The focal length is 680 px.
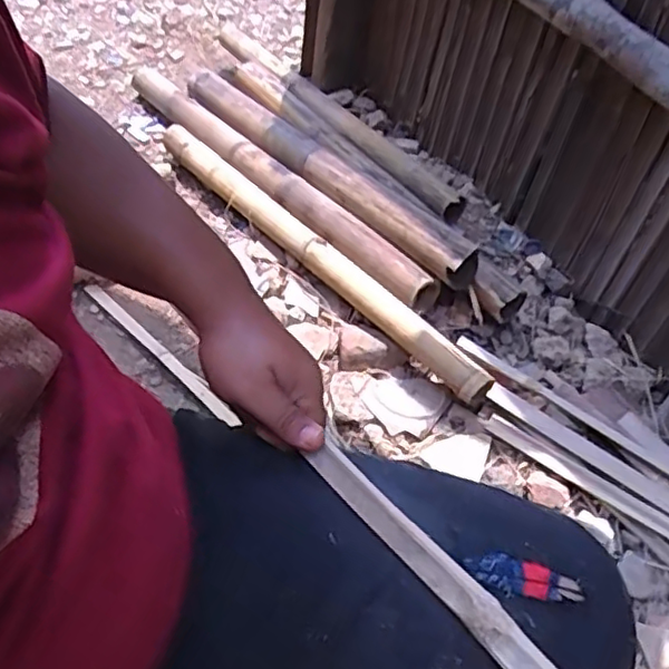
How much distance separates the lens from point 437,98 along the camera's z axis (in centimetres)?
130.5

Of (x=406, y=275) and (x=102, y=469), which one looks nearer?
(x=102, y=469)

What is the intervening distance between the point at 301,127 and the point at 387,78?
0.269 meters

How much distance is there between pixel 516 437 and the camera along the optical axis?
0.925 m

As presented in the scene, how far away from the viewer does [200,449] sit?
47.2cm

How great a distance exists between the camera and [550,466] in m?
0.904

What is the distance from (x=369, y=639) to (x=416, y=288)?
65.5cm

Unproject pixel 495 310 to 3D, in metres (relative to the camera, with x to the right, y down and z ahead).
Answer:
(0.240, -0.036, 1.007)

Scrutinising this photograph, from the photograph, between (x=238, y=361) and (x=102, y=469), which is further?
(x=238, y=361)

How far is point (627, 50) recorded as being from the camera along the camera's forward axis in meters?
0.860

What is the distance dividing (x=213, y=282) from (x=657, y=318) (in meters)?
0.906

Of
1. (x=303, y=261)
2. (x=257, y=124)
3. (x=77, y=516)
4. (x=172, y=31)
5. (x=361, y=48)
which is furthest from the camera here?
(x=172, y=31)

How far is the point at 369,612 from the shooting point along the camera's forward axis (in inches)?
15.48

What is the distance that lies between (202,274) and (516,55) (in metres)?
0.837

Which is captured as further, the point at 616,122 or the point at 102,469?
the point at 616,122

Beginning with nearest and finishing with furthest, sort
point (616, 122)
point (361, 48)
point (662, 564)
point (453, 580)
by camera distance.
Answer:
point (453, 580), point (662, 564), point (616, 122), point (361, 48)

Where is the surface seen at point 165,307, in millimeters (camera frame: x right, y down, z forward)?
(-265, -43, 1062)

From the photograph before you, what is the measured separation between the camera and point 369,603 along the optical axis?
1.296 feet

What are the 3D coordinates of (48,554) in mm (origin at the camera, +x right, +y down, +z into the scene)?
(-117, 90, 276)

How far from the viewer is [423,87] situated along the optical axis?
1326 mm

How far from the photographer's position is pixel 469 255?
96.5 centimetres

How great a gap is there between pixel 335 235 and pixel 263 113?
14.56 inches

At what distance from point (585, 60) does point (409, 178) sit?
32.3 cm
